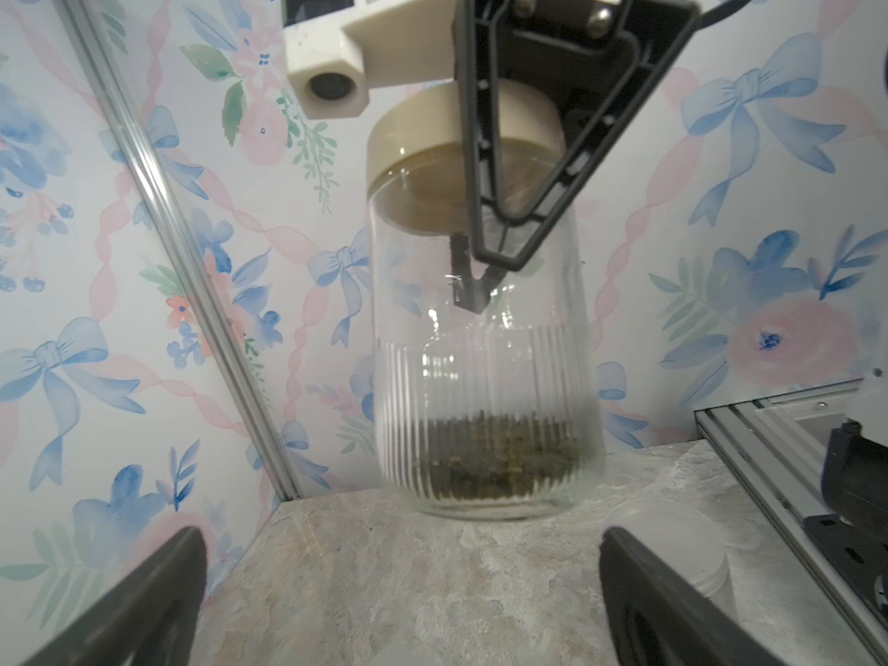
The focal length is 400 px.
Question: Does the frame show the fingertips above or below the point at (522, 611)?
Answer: In the frame, the fingertips are above the point at (522, 611).

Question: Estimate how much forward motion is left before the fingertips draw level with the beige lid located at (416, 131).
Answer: 9 cm from the fingertips.

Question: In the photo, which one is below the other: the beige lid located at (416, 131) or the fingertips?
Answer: The fingertips appear below the beige lid located at (416, 131) in the photo.

